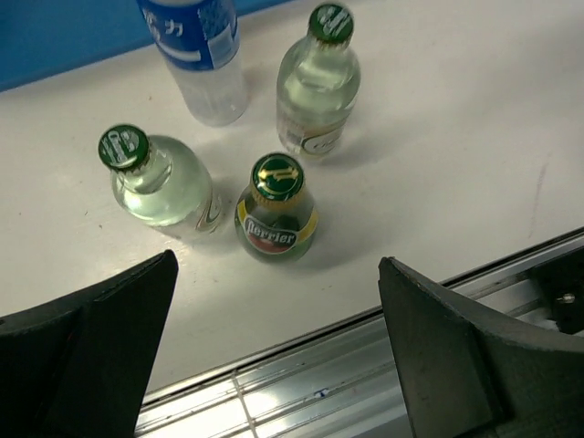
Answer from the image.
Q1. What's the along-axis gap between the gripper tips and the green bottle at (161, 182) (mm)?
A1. Depth-wise, along the approach, the green bottle at (161, 182) lies in front of the fingers by 75 millimetres.

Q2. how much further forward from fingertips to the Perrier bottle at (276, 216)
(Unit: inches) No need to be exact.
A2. Moving straight along its axis, the tool tip reaches the level of the Perrier bottle at (276, 216) after 2 inches.

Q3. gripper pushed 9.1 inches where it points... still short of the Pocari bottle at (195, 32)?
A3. No

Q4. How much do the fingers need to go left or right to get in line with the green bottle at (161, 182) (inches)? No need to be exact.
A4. Measured left/right from the fingertips, the green bottle at (161, 182) sits 3 inches to the left.

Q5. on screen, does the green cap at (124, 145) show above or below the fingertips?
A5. In the camera image, the green cap at (124, 145) is above the fingertips.

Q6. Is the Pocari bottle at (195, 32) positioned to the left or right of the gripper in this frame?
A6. The Pocari bottle at (195, 32) is positioned to the gripper's left.

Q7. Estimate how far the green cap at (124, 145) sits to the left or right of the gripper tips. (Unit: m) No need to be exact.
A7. Centering the tool tip on the green cap at (124, 145) calls for a sideways translation of 0.08 metres to the left.

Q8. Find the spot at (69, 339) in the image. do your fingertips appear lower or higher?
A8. In the image, the fingertips appear higher than the spot at (69, 339).

